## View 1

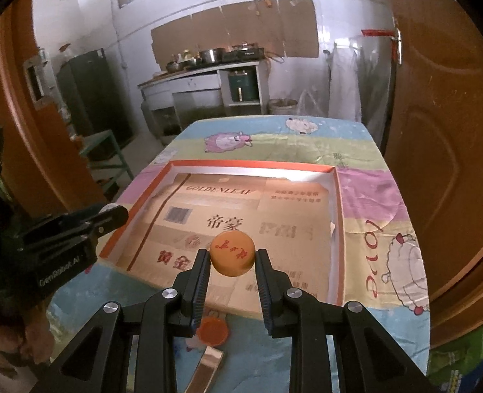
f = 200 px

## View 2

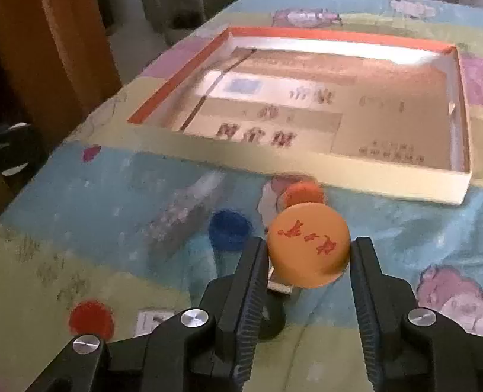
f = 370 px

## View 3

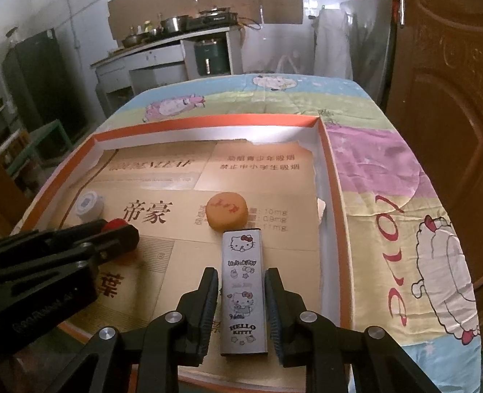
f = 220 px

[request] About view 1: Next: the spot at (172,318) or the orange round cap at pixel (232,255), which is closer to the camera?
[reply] the spot at (172,318)
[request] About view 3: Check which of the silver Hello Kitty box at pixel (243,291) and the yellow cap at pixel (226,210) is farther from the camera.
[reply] the yellow cap
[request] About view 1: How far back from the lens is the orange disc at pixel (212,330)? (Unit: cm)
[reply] about 16.1 cm
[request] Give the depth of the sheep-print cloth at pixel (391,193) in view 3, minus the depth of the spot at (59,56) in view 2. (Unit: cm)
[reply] -19.1 cm
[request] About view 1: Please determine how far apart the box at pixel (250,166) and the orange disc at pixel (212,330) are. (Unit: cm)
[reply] about 24.9 cm
